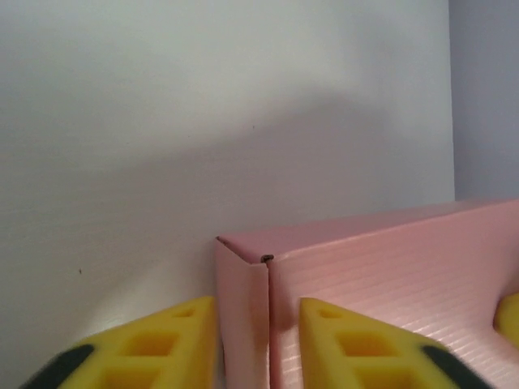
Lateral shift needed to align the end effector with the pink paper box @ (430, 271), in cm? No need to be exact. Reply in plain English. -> My estimate is 7 cm right.
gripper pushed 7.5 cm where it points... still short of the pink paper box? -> nope
